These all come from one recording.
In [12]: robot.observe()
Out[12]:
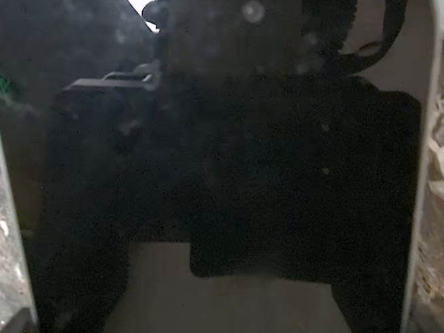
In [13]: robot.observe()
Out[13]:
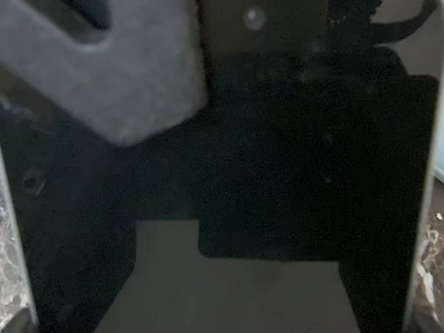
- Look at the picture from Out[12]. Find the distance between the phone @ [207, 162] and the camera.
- about 78 mm
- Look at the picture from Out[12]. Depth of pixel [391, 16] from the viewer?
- about 65 mm
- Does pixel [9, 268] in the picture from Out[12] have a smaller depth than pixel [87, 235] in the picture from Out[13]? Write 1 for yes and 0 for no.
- 0
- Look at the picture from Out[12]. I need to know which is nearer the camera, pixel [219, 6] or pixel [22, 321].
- pixel [219, 6]
